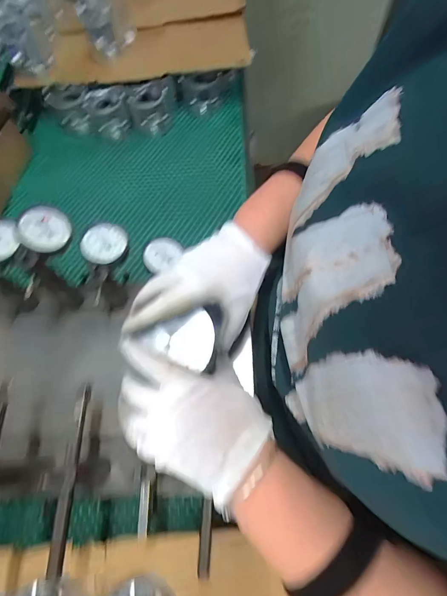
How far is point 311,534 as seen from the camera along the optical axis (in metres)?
0.222

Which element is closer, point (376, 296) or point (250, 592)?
point (376, 296)

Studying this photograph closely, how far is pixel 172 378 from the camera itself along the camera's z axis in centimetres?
27.2

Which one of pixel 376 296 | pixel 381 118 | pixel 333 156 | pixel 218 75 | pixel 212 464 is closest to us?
pixel 376 296

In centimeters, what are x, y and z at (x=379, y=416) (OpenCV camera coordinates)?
(7.0, 5.3, 14.6)

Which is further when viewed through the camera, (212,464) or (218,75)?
(218,75)

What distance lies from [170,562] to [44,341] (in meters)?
0.289

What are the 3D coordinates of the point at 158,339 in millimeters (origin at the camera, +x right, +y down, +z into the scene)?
(-62, 40, 311)

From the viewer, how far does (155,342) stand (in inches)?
12.23

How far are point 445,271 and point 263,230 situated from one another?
19.4 cm

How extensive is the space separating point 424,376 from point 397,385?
0.012 m

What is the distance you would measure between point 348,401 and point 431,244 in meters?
0.093

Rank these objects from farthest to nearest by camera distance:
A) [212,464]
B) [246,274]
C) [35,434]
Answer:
[35,434] > [246,274] > [212,464]

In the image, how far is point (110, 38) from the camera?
0.959 meters

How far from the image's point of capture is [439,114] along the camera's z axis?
0.178 metres

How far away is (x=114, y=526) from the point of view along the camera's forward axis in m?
0.431

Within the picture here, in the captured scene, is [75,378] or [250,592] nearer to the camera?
[250,592]

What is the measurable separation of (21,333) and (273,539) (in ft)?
1.183

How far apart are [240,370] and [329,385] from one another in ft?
0.823

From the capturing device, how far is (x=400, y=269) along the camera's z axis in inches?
6.95

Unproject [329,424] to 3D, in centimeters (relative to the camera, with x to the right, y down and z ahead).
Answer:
(6.2, 7.4, 19.0)

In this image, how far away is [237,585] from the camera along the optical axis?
1.116 ft

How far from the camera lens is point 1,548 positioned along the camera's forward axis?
34.6cm
